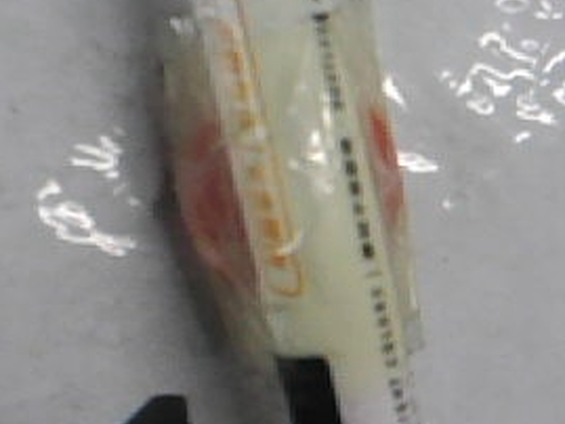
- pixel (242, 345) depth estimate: 5.1 inches
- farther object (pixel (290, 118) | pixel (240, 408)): Pixel (240, 408)
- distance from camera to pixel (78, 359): 5.0 inches
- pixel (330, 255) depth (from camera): 4.5 inches
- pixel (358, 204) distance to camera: 4.5 inches
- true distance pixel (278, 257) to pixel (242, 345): 0.8 inches
